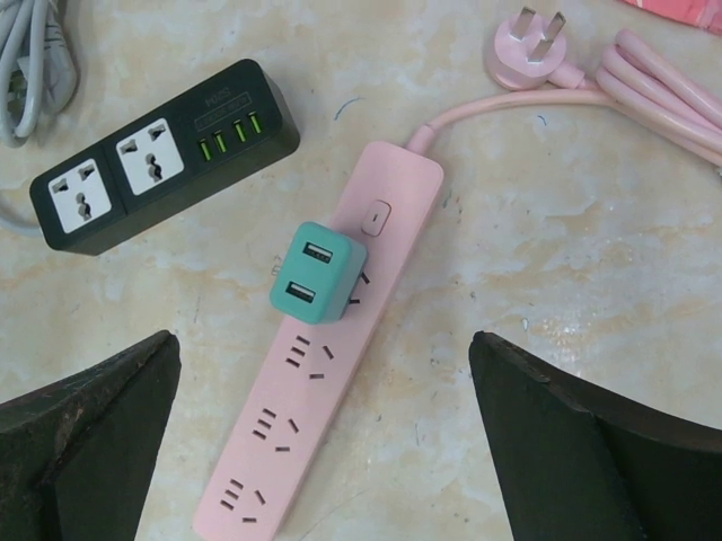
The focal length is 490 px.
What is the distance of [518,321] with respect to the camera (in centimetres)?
25.9

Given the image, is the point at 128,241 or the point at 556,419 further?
the point at 128,241

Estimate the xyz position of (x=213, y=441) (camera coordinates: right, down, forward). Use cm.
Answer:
(-8.7, 10.1, 28.3)

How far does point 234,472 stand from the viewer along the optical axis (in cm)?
25.1

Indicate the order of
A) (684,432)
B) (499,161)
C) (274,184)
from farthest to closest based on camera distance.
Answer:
(274,184) → (499,161) → (684,432)

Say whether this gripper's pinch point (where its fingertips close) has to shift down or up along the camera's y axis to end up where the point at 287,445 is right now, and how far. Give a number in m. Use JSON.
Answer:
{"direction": "down", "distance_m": 0.068}

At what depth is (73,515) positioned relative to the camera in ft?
0.281

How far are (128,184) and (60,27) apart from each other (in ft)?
0.420

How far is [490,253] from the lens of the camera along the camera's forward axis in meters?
0.264

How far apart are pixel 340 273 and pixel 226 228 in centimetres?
11.7

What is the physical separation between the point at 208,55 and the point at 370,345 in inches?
8.02

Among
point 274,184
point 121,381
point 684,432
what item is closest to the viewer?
point 684,432

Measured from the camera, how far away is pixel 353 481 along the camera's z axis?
0.268 meters

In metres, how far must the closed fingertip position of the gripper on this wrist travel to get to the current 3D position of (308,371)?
0.104

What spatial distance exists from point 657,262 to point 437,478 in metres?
0.159

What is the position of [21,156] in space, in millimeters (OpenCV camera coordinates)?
(-229, -77, 317)

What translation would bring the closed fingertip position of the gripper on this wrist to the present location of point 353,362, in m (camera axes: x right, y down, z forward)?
(0.006, 0.024, 0.095)

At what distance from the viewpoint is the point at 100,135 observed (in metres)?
0.308

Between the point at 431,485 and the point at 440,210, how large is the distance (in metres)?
0.148

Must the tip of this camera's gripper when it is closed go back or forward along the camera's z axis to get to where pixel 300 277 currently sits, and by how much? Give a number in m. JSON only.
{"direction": "forward", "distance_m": 0.055}

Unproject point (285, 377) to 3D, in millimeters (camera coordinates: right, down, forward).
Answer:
(-39, 55, 249)

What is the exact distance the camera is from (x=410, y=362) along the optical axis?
0.267 metres

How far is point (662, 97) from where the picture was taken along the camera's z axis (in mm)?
228

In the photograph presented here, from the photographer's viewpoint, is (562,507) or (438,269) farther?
(438,269)

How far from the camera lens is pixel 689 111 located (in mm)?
227

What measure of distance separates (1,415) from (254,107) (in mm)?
210

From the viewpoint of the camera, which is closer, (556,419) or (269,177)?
(556,419)
